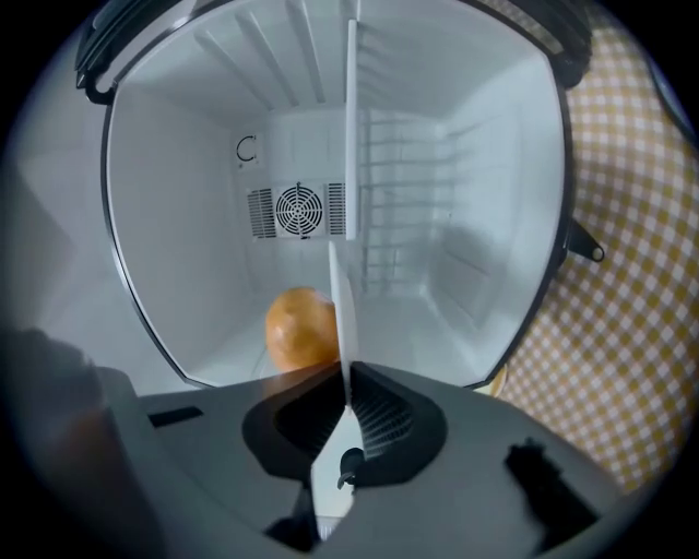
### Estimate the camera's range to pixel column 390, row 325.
Looks like 261 mm.

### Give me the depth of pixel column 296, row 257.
Its depth is about 301 mm.

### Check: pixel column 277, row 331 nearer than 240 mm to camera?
Yes

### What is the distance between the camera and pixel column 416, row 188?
Approximately 254 mm.

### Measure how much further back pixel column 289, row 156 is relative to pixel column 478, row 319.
Close to 50 mm.

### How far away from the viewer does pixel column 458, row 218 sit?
223 mm or so.

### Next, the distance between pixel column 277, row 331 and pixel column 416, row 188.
About 293 mm.

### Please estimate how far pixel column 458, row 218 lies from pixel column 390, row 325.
Around 203 mm.

